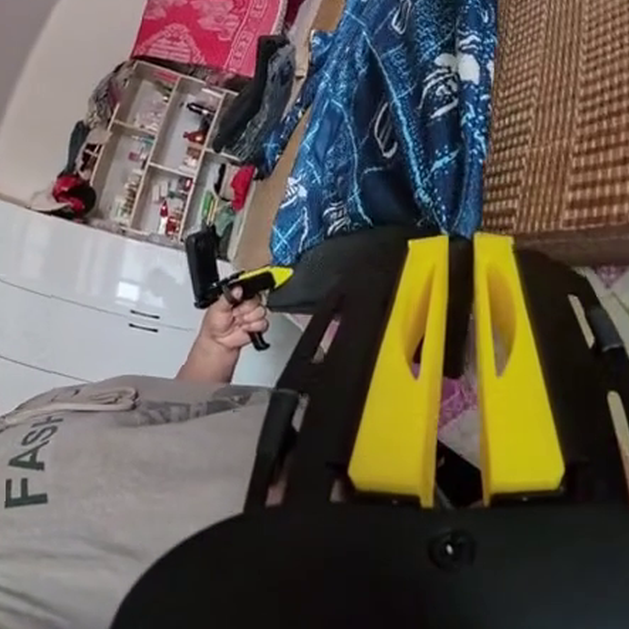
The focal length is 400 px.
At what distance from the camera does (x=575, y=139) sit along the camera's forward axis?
0.167m

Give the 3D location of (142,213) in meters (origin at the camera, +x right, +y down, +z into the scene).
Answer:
(-1.421, -0.734, 3.186)

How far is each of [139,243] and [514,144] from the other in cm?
280.7

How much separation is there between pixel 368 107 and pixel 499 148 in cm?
31.3

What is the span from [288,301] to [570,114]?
55.6 cm

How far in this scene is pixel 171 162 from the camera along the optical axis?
3109 millimetres

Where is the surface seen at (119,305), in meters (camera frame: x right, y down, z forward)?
(-1.353, -0.017, 2.761)

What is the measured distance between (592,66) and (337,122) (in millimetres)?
503

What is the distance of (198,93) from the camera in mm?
2956

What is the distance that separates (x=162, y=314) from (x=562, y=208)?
2874mm

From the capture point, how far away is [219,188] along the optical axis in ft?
10.466

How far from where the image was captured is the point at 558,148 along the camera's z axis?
17.9 centimetres

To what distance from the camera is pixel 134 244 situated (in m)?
2.678

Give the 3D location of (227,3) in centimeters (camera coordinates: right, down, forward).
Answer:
(-82.4, -216.3, 247.2)

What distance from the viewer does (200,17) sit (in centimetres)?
250.8

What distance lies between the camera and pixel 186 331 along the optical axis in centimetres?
282.8

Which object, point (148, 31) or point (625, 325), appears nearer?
point (625, 325)

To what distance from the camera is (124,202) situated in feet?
10.275

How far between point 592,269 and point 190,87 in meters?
3.454

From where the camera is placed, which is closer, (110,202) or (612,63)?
(612,63)

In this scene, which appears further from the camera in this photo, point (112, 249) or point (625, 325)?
point (112, 249)
